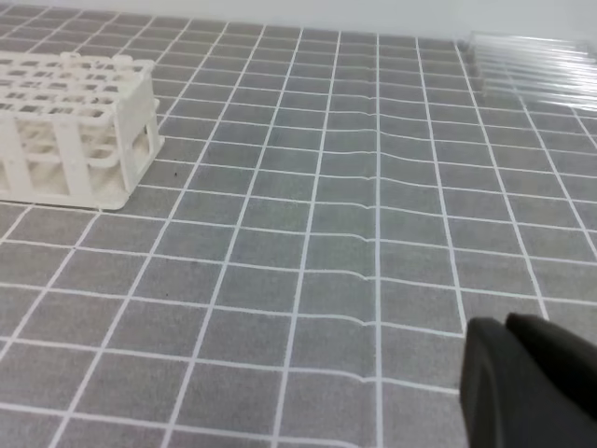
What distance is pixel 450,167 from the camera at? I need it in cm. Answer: About 45 cm.
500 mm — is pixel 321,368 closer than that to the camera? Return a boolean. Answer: True
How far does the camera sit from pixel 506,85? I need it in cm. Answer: Close to 58 cm.
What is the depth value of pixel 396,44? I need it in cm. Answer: Around 67 cm.
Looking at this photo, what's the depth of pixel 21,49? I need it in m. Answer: 0.61 m.
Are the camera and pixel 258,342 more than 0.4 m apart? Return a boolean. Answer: False
